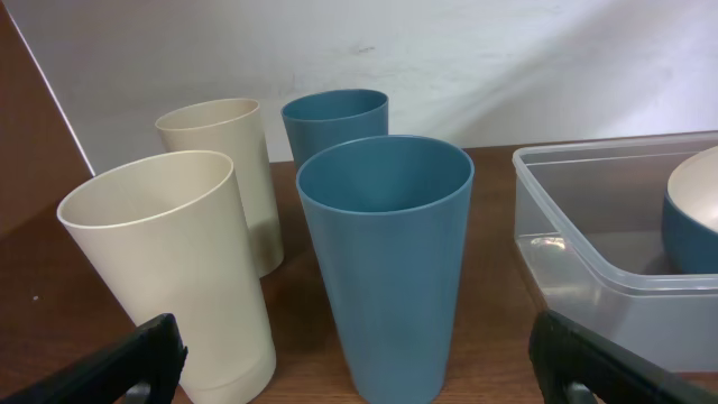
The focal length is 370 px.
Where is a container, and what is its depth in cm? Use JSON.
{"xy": [589, 184], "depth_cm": 35.4}
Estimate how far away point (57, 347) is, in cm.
32.7
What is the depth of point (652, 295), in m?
0.202
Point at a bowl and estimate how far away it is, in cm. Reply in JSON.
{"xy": [689, 229], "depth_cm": 28.1}
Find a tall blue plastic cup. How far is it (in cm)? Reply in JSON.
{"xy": [385, 184], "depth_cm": 24.1}
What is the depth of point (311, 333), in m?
0.312
